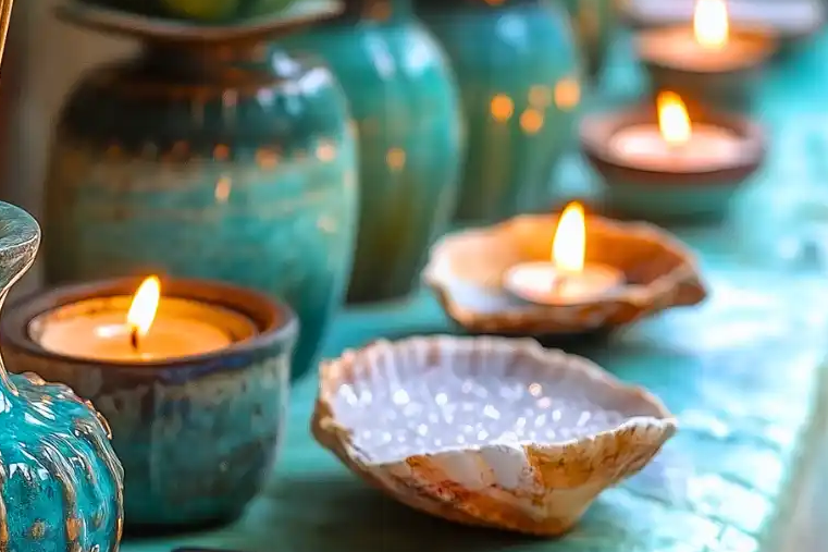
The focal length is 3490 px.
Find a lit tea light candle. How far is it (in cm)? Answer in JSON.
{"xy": [139, 327], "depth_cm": 88.5}
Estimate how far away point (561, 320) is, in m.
1.00
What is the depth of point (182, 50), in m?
0.96
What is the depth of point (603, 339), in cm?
102.4
